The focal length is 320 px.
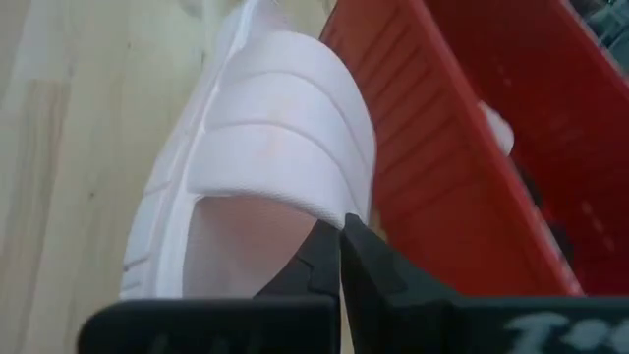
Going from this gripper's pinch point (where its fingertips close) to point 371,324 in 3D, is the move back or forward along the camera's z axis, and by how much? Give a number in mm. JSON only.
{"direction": "back", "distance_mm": 38}

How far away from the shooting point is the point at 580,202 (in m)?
0.573

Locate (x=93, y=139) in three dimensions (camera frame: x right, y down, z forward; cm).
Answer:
(-22.6, -3.6, 32.6)

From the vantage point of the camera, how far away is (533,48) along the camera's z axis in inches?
24.88

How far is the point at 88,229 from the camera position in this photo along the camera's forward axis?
287mm

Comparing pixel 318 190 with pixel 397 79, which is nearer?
pixel 318 190

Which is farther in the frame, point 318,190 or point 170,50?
point 170,50

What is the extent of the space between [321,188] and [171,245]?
0.150ft

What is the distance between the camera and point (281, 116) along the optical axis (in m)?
0.107

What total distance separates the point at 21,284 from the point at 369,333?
305mm

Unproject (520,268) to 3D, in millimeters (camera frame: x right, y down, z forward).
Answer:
(178, 81, 273)

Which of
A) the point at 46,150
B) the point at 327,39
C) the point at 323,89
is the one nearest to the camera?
the point at 323,89

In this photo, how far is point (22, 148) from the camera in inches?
11.51

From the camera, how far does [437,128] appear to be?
1.138ft

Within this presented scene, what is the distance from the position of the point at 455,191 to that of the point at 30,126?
0.424 meters

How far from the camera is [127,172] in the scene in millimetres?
326

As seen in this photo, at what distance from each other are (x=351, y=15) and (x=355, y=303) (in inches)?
19.07

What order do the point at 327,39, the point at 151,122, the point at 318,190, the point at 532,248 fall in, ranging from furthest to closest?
the point at 327,39
the point at 151,122
the point at 532,248
the point at 318,190

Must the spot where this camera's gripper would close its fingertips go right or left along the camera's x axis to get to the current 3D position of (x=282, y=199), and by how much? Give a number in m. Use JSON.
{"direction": "left", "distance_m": 0.020}

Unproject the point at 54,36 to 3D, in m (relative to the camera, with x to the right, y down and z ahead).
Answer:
(-0.292, -0.155, 0.357)

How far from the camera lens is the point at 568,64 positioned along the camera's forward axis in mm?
581

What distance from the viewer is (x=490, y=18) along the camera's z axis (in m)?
0.667

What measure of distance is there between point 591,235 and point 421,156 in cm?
43.2

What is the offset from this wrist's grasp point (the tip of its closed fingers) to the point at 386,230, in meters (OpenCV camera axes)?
(0.090, 0.058, 0.333)

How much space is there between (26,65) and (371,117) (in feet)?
1.318

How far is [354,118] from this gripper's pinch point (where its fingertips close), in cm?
4.7

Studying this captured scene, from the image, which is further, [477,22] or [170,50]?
[477,22]
